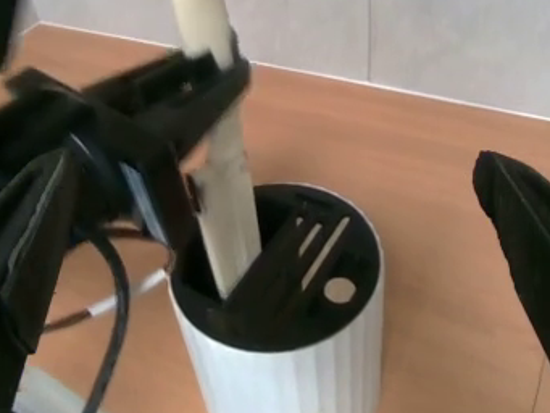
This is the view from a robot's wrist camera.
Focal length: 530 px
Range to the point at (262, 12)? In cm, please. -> Around 85.0 centimetres.
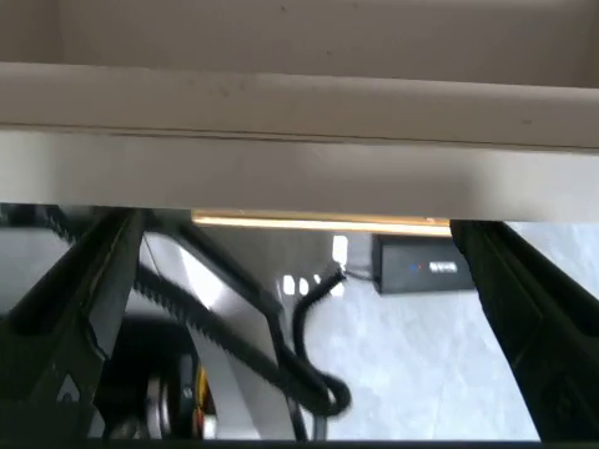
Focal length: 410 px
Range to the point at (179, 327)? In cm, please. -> Around 41.2 centimetres.
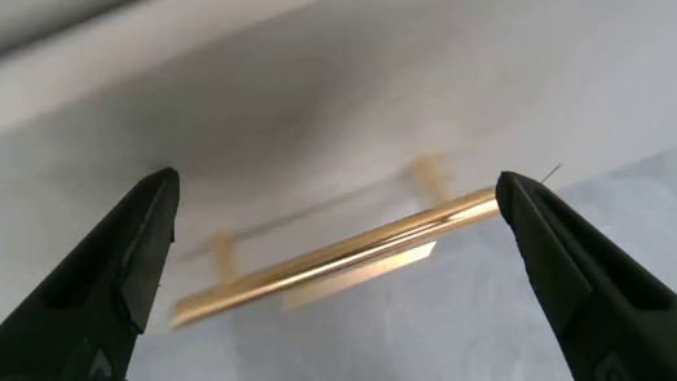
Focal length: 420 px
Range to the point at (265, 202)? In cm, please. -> Around 20.1 centimetres.
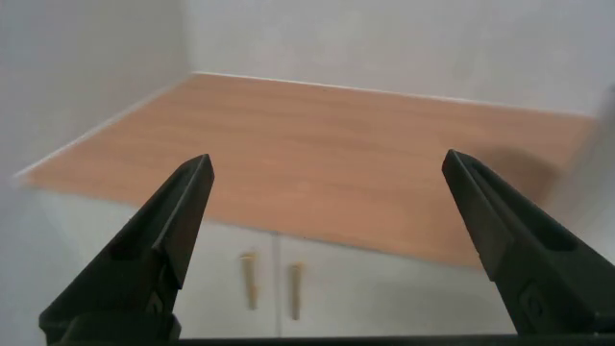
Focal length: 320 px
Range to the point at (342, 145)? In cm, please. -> Around 64.6 centimetres.
